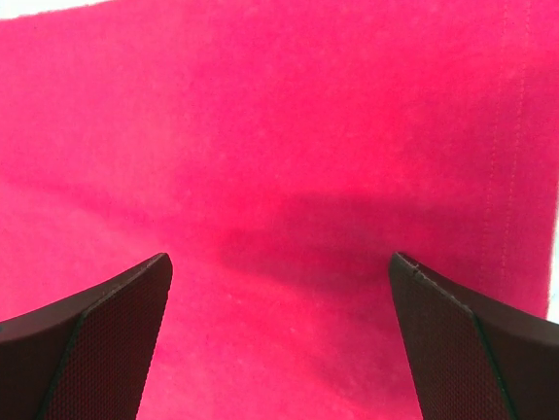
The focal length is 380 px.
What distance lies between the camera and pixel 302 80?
0.15 m

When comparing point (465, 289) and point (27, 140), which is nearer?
point (465, 289)

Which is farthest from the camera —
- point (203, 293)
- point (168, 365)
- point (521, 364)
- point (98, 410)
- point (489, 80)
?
point (168, 365)

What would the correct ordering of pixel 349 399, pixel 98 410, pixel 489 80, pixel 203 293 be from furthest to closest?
pixel 203 293
pixel 349 399
pixel 489 80
pixel 98 410

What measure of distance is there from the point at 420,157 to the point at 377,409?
0.11m

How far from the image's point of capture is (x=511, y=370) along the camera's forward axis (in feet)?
0.22

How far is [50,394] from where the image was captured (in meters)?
0.07

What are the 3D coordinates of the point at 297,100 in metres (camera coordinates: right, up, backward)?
(0.008, 0.044, -0.155)

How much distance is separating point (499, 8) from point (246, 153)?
10.6 centimetres

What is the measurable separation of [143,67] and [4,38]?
0.11 meters

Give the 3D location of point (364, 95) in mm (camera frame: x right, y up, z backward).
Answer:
(32, 43, -143)

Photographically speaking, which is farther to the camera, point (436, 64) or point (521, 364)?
point (436, 64)

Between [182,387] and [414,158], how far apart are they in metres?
0.17

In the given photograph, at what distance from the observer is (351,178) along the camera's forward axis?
151 millimetres

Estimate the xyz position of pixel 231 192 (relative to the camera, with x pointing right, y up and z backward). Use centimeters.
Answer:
(-2.2, 0.8, -17.6)

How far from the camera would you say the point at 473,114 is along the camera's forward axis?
0.423 feet

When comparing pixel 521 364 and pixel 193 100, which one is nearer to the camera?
pixel 521 364

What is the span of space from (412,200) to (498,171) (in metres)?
0.03

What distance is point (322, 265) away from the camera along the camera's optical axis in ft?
0.53

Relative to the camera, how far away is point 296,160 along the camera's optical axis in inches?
6.29

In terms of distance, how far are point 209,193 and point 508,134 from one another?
124 millimetres

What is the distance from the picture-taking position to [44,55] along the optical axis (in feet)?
0.71

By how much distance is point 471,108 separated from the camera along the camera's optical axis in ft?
0.42
